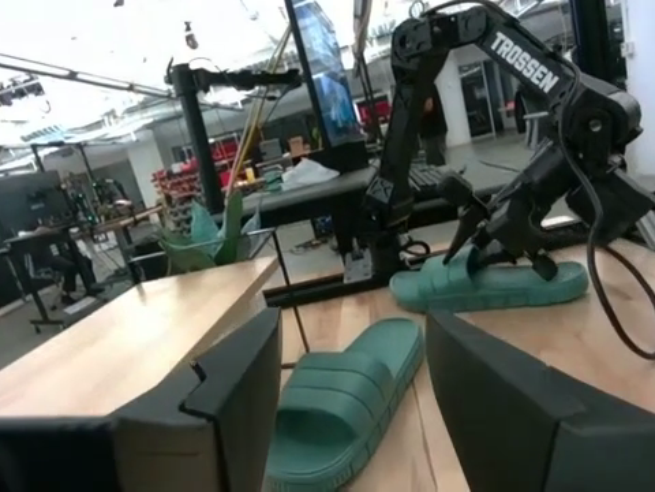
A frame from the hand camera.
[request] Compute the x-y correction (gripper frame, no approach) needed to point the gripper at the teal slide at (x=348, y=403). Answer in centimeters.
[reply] 1.7 centimeters to the right, then 18.9 centimeters down
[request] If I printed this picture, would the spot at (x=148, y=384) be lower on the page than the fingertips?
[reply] Yes
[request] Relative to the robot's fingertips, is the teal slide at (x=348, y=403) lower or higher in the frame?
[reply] Lower
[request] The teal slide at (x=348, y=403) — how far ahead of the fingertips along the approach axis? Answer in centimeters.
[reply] About 20.4 centimeters
